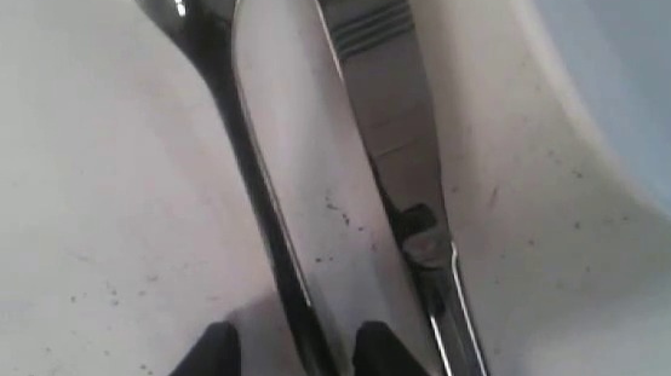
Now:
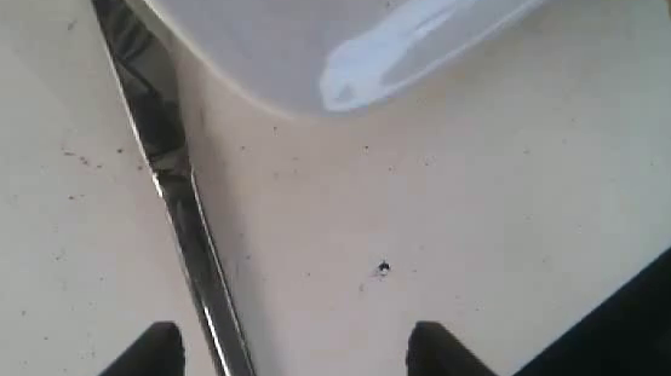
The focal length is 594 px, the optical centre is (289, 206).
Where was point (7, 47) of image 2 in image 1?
[303, 65]
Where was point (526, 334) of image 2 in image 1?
out of view
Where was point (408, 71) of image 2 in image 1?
out of view
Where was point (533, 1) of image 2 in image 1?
out of view
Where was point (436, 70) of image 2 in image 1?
out of view
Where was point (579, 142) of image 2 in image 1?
out of view
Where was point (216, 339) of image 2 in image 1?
out of view
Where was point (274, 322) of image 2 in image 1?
out of view
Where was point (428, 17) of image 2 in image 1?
out of view
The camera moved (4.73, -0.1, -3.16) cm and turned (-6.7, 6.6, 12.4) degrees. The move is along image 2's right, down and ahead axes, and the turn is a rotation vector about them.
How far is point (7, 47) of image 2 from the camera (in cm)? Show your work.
Match in image 1: (303, 65)
Lens distortion: small
Without the rotation = (303, 65) rotated by (6.7, -6.6, -12.4) degrees = (194, -4)
Disparity in x = 194 − 7 = 187 px
Pixels from centre = 194 − 289 = -95 px
Depth = (focal length × move right − pixels from centre × move ahead) ÷ disparity = (594 × 4.73 − (-95) × (-3.16)) ÷ 187 = (2809.62 − 300.2) ÷ 187 = 2509.42 ÷ 187 = 13.4 cm
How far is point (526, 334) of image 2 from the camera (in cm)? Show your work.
Match in image 1: out of view, so can't triangulate
Depth by eye ≈ 21.0 cm
